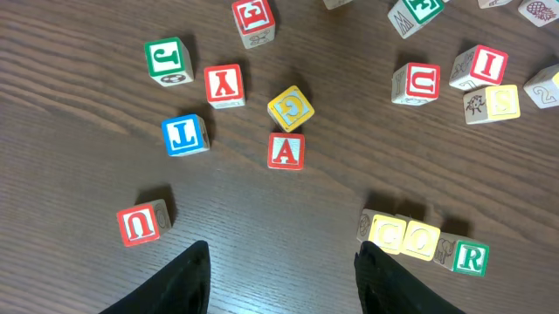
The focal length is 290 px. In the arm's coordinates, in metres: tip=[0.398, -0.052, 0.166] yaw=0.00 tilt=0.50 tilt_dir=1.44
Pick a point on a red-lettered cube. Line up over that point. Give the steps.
Red-lettered cube: pixel (224, 78)
Spot straight below the gripper: (266, 200)
Gap right in the image ≈ -0.038 m
Gap up in the image ≈ 0.106 m
Image right, in the arm's axes = (cos(yaw), sin(yaw)) = (cos(0.00), sin(0.00)) = (1.000, 0.000)
Image up, in the arm's axes = (-sin(yaw), cos(yaw)) = (0.000, 1.000)
Move = gap right * image right + gap up * image up = -0.038 * (1.000, 0.000) + 0.106 * (0.000, 1.000) = (-0.038, 0.106) m
New position = tip + move = (0.398, -0.052) + (-0.038, 0.106) = (0.360, 0.054) m
Length of the move = sqrt((-0.038)^2 + 0.106^2) = 0.113 m
Already lined up (within 0.02 m)? 0.113 >= 0.02, so no
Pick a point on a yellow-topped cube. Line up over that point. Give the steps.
Yellow-topped cube: pixel (290, 108)
Spot straight below the gripper: (266, 200)
Gap right in the image ≈ 0.018 m
Gap up in the image ≈ 0.082 m
Image right, in the arm's axes = (cos(yaw), sin(yaw)) = (cos(0.00), sin(0.00)) = (1.000, 0.000)
Image up, in the arm's axes = (-sin(yaw), cos(yaw)) = (0.000, 1.000)
Move = gap right * image right + gap up * image up = 0.018 * (1.000, 0.000) + 0.082 * (0.000, 1.000) = (0.018, 0.082) m
New position = tip + move = (0.398, -0.052) + (0.018, 0.082) = (0.416, 0.030) m
Length of the move = sqrt(0.018^2 + 0.082^2) = 0.084 m
Already lined up (within 0.02 m)? 0.084 >= 0.02, so no
